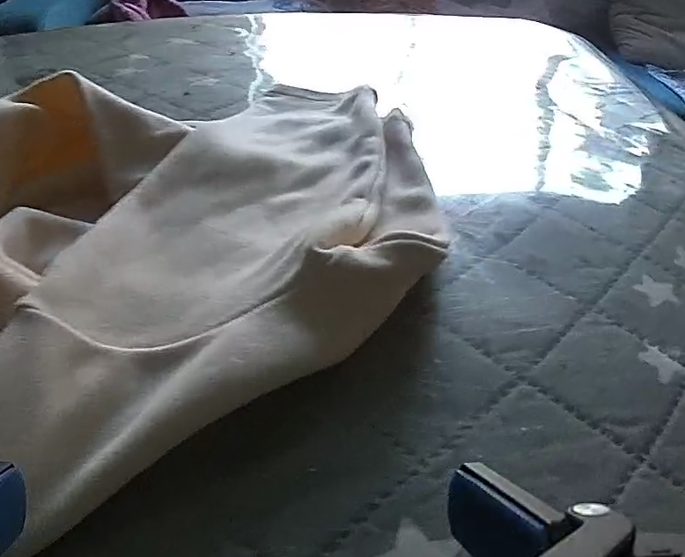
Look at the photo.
Camera-wise, point (437, 507) or point (158, 230), which is closer? Answer: point (437, 507)
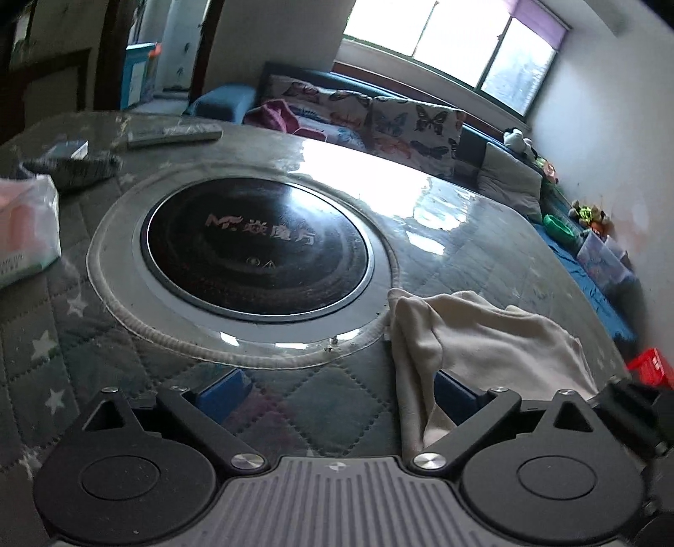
Camera-wise, point (108, 307) or point (420, 181), which is closer? Answer: point (108, 307)
